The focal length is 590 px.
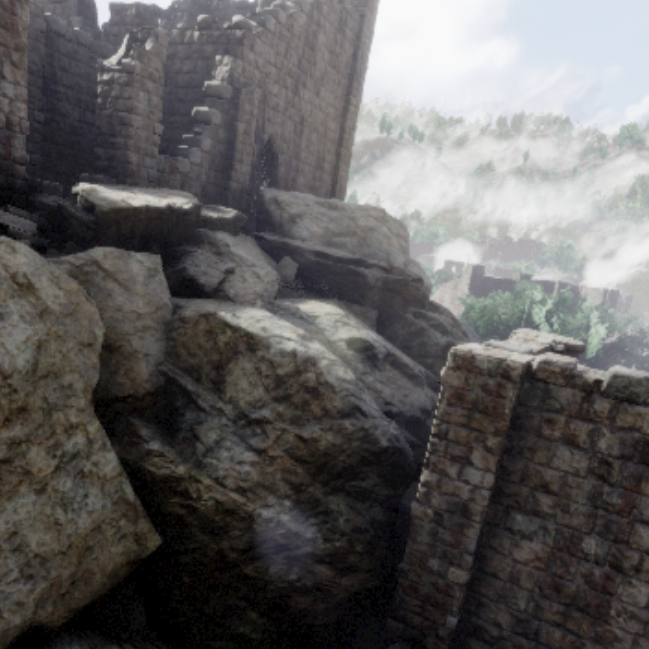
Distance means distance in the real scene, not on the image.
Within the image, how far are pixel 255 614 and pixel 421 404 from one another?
7485 mm

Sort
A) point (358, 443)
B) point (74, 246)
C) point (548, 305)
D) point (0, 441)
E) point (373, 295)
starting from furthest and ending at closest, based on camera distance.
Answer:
point (548, 305) > point (373, 295) > point (74, 246) > point (358, 443) > point (0, 441)

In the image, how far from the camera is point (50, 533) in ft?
28.4

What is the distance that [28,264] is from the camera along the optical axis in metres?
10.0

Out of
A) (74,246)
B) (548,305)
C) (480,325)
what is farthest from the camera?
(480,325)

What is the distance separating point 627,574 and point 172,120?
21.7 m

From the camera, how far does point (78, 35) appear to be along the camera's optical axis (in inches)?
876

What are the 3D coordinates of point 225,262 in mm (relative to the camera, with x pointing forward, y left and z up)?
(15701, 2555, 1481)

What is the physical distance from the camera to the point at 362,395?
12.5 meters

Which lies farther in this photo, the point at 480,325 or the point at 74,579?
the point at 480,325

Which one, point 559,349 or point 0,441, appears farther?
point 559,349

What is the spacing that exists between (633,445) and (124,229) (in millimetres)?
11092

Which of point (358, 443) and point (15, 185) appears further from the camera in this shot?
point (15, 185)

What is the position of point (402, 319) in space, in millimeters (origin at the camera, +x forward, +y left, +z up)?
(21886, -2850, 31)

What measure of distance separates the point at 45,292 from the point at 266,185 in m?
17.4

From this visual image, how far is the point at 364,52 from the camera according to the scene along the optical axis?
102 feet

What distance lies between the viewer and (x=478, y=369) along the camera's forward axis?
33.7ft

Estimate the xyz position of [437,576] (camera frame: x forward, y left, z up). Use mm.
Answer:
(10721, -2186, -4848)

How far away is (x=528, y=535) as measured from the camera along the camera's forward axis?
10212 millimetres

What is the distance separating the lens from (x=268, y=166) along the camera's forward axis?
2631cm

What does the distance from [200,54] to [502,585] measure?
20.9 metres

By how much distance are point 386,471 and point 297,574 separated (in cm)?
286

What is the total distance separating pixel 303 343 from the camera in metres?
12.5
